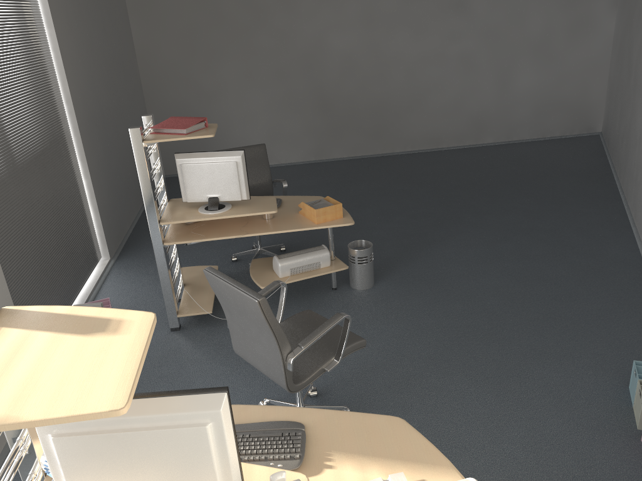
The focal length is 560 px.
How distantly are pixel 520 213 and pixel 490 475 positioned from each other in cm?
376

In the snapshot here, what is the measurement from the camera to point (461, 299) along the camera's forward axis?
4397mm

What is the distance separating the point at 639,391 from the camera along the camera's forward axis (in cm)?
303

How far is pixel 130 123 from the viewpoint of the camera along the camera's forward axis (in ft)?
22.8

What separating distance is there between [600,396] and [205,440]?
8.74 ft

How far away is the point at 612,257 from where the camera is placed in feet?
16.0

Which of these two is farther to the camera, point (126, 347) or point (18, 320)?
point (18, 320)

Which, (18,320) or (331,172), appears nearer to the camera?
(18,320)

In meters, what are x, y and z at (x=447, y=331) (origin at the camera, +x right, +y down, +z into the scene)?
(0.91, 0.65, 4.00)

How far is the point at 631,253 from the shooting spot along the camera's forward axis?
493 centimetres

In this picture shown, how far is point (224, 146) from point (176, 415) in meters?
7.22

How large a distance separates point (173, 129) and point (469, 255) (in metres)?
2.85

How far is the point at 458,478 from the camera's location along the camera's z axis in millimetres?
1858

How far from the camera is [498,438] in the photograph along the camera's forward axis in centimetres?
300

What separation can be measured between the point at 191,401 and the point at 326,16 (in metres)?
7.29

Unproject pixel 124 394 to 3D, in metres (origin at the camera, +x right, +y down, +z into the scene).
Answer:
(-0.43, 0.34, 1.21)

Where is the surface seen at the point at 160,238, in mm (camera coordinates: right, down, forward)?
(-1148, -11, 3970)

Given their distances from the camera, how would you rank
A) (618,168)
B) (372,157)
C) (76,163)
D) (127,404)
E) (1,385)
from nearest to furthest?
(127,404), (1,385), (76,163), (618,168), (372,157)

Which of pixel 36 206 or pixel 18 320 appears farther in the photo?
pixel 36 206

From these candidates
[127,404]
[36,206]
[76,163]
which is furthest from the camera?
[76,163]

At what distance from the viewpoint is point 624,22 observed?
733cm

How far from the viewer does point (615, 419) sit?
307cm

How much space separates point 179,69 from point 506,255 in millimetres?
5272
